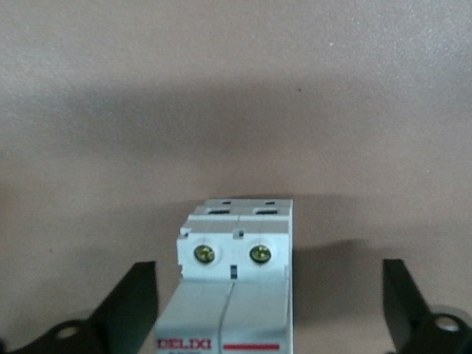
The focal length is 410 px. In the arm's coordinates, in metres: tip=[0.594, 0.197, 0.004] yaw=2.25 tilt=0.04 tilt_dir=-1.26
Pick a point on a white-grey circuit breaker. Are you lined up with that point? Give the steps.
White-grey circuit breaker: at (233, 289)
Where the gripper would land: (269, 270)
Error right in the image ≈ -0.007 m
Error up in the image ≈ 0.012 m, after correcting for the viewing angle (in raw pixels, the point is below the landing spot)
Image right, in the arm's axes = (cos(yaw), sin(yaw)) = (cos(2.25), sin(2.25)) = (-0.628, 0.778)
Image up, in the arm's axes = (-sin(yaw), cos(yaw)) = (-0.778, -0.628)
Move = error right · image right + error up · image up = -0.007 · (-0.628, 0.778) + 0.012 · (-0.778, -0.628) = (-0.005, -0.013) m
Goal = tip + move = (0.594, 0.197) + (-0.005, -0.013) = (0.589, 0.184) m
Distance to move = √((-0.005)² + (-0.013)²) = 0.014 m
Lined up (within 0.02 m)? 0.014 < 0.02, so yes
